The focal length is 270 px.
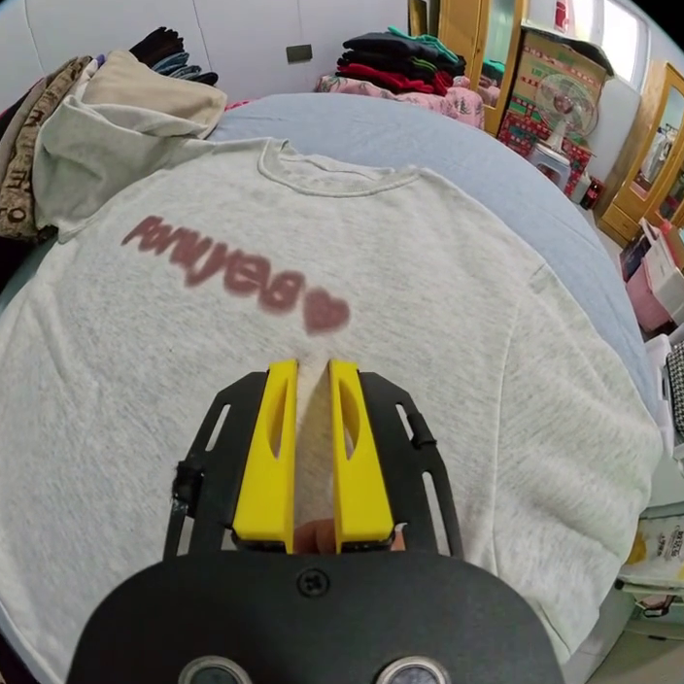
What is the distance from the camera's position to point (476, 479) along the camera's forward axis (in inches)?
6.17

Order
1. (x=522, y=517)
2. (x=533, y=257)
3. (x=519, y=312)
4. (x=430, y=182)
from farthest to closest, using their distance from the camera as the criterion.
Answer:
(x=430, y=182), (x=533, y=257), (x=519, y=312), (x=522, y=517)

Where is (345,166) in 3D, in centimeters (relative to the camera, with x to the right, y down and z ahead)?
(1.0, -27.1, 37.6)

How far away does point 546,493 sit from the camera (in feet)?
0.483

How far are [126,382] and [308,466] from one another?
0.185 meters

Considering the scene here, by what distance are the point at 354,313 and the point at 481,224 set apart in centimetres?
20.5

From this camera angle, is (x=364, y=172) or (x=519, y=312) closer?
(x=519, y=312)

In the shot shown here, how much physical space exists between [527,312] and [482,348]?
74 millimetres

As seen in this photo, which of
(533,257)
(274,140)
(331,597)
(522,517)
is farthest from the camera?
(274,140)

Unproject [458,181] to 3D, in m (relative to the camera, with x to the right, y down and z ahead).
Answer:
(0.186, -0.257, 0.374)

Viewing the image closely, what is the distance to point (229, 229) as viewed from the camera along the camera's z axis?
11.68 inches

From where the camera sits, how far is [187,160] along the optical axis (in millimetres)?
417

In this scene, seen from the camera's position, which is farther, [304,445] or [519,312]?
[519,312]

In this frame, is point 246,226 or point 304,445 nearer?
point 304,445

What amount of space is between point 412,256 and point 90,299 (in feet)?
1.259

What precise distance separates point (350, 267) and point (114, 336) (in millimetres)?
256

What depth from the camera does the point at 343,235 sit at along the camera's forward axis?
28.4 centimetres

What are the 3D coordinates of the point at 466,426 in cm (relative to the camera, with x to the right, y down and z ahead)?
(9.1, 5.8, 17.8)

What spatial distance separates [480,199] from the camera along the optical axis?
1.149 ft

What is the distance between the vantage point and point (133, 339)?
0.220 m

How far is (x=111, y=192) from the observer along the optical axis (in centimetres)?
37.1

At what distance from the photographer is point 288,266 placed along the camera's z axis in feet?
0.857

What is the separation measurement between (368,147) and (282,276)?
1.165 feet
